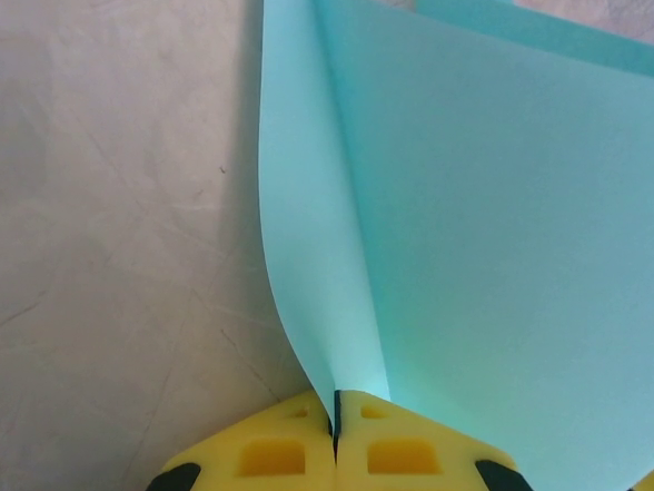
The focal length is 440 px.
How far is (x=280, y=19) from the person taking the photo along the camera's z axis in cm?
7.0

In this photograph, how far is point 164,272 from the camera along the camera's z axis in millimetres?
65

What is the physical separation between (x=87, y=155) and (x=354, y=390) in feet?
0.21

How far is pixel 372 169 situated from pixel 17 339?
6.5 cm

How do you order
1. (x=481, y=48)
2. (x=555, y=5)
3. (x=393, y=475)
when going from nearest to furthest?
(x=393, y=475)
(x=481, y=48)
(x=555, y=5)

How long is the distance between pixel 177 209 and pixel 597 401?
0.307 ft

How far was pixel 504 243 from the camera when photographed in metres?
0.09

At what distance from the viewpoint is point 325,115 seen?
0.08 m

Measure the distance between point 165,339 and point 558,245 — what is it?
8.0cm

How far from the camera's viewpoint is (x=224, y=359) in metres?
0.07

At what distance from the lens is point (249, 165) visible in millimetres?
71

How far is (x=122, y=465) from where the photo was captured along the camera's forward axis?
6.7cm

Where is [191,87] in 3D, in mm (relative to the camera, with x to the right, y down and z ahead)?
(-19, -23, 63)

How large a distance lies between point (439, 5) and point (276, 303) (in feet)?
0.24

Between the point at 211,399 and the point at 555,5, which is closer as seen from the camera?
the point at 211,399

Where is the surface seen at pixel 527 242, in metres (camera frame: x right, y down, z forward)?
(0.043, -0.001, 0.093)

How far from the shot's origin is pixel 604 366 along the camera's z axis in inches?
3.62

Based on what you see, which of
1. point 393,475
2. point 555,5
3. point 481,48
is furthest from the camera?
point 555,5

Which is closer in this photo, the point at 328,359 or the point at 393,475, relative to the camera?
the point at 393,475

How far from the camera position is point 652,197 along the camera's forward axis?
0.293 feet

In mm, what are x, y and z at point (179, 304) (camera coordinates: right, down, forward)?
(-23, 9, 68)

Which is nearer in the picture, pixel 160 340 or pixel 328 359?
pixel 160 340
